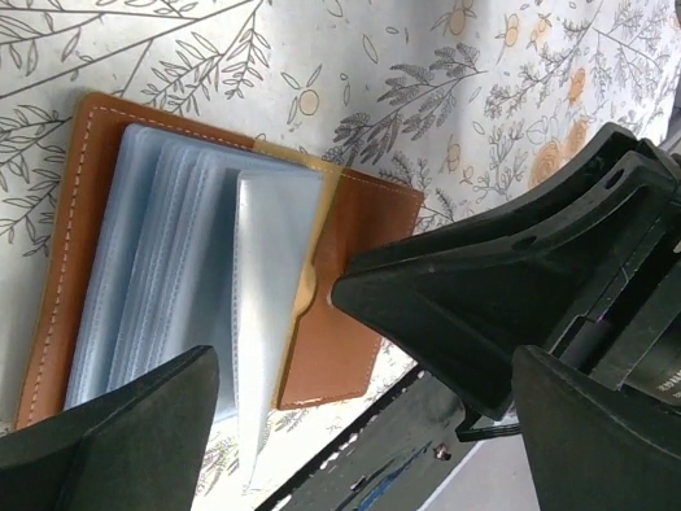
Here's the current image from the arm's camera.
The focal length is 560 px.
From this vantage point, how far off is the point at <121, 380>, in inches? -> 6.7 in.
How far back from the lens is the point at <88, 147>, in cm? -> Looks like 15.5 cm.
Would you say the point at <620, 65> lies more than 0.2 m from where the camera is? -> yes
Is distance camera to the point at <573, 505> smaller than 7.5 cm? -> no
